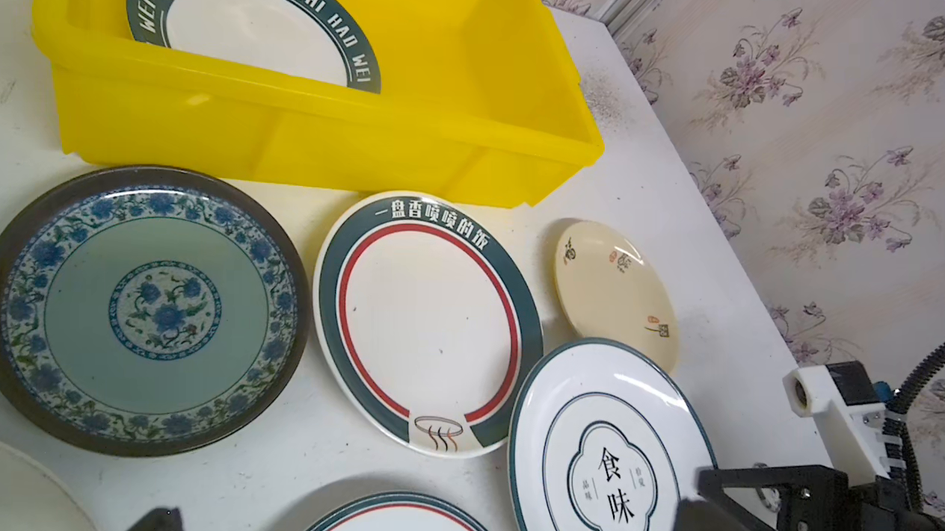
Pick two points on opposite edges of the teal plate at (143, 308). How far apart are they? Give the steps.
Physical span ≈ 14.2 cm
Opposite edges: (142, 166), (142, 455)
Span in the image = 455 - 166 = 289 px
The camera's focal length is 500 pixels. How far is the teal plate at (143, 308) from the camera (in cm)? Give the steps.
Distance from the camera = focal length · physical span / span in the image = 500 · 14.2 / 289 = 24.6 cm
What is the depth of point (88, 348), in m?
0.243
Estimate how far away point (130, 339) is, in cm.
25.4
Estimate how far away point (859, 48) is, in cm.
61.4
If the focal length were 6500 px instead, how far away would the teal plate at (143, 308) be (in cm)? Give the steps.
Distance from the camera = focal length · physical span / span in the image = 6500 · 14.2 / 289 = 319.4 cm
